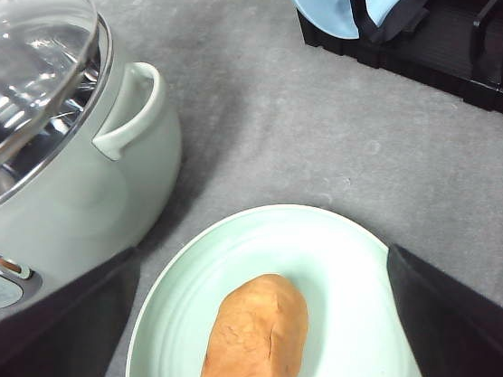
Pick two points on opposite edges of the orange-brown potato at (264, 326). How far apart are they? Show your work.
Real size ≈ 6.2 cm
Edge pixels: (213, 326), (308, 326)
Size in pixels = 308 - 213 = 95 px
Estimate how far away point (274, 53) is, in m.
0.454
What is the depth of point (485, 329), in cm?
7.9
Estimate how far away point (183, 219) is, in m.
0.365
